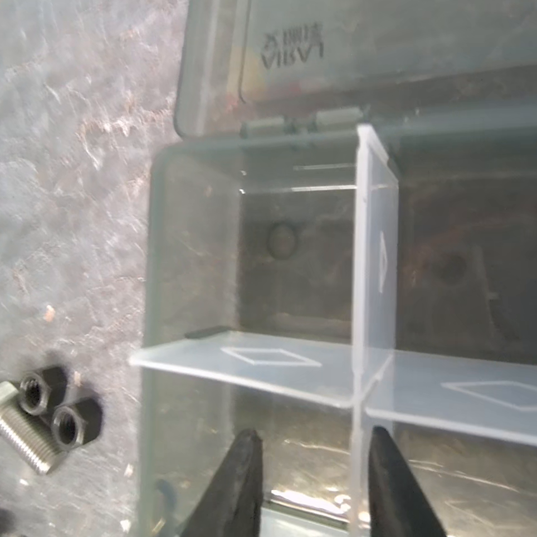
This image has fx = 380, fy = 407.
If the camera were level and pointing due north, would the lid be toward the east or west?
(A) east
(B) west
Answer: (A)
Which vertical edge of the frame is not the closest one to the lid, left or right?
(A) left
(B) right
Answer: (A)
